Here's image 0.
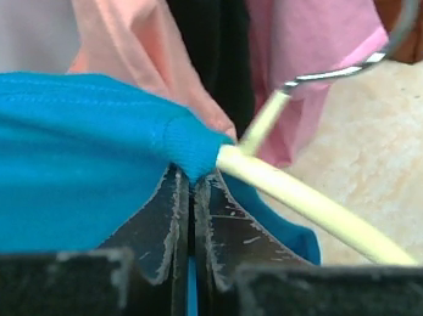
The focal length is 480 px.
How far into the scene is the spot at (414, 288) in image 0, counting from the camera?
3.4 centimeters

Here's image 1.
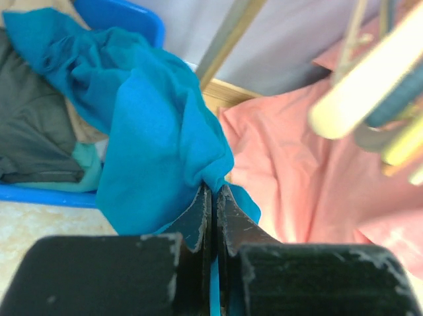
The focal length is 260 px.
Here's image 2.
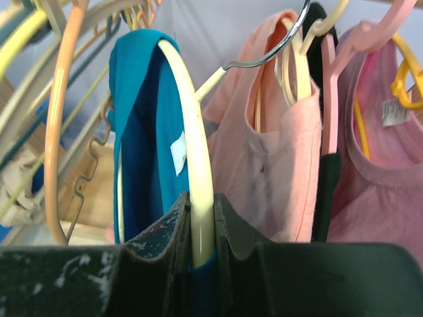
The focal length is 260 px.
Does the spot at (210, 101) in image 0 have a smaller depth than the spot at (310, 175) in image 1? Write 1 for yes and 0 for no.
1

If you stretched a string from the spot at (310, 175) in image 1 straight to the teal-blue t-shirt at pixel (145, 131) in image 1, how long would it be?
47.4 centimeters

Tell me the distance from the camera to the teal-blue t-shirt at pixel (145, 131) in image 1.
16.4 centimeters

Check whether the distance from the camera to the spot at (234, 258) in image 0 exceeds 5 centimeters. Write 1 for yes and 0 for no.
1

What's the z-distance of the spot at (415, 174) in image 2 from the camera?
20.3 centimeters

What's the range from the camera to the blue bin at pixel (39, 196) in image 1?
30.1 centimeters

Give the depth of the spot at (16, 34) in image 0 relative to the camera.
76.0 centimeters

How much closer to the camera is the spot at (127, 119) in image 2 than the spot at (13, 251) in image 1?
13.7 centimeters

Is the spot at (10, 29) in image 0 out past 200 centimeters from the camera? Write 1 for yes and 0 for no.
0

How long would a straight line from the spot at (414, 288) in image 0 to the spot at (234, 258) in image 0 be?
4.6 centimeters

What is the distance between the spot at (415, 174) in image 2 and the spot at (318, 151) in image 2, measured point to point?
8.0 centimeters

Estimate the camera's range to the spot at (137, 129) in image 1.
16.4 centimeters

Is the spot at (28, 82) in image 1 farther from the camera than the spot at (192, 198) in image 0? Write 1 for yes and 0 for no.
1

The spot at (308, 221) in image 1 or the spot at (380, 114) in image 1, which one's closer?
the spot at (380, 114) in image 1

